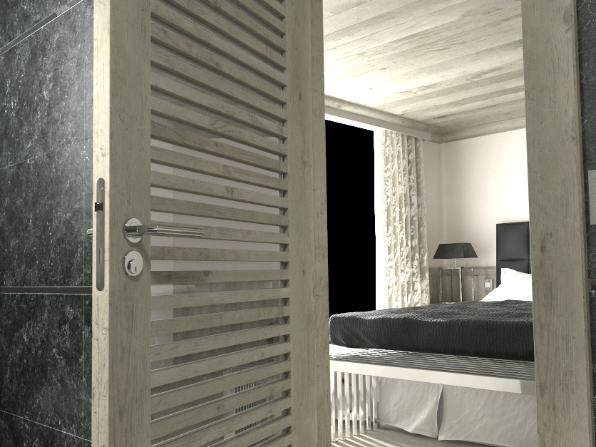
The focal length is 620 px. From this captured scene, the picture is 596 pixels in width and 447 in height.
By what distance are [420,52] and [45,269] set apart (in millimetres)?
3204

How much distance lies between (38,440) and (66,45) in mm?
1593

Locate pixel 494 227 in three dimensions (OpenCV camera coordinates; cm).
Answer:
(227, 4, 700)

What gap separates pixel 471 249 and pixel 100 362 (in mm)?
5896

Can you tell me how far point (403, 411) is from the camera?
420cm

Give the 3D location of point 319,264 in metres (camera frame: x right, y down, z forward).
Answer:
(0.09, 0.16, 2.53)

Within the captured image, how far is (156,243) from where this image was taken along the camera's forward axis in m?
1.73

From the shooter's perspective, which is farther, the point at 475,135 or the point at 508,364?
the point at 475,135

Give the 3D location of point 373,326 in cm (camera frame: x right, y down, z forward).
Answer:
(55, 75, 449)

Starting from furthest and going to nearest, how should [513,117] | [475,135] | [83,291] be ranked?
[475,135], [513,117], [83,291]

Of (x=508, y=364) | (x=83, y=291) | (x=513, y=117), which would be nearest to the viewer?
(x=83, y=291)

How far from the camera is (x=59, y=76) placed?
2.68 m

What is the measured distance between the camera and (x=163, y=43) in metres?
1.79

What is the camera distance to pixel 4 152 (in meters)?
3.10

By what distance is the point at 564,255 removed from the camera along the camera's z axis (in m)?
1.43

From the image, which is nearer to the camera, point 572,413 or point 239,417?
point 572,413

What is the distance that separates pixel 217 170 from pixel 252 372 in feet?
2.17

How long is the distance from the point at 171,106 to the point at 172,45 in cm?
17

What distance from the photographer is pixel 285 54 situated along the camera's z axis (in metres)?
2.38

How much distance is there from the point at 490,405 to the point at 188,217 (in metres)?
2.64

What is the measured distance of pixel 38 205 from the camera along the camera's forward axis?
278cm

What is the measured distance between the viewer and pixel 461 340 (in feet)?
12.9

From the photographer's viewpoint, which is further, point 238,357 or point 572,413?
point 238,357
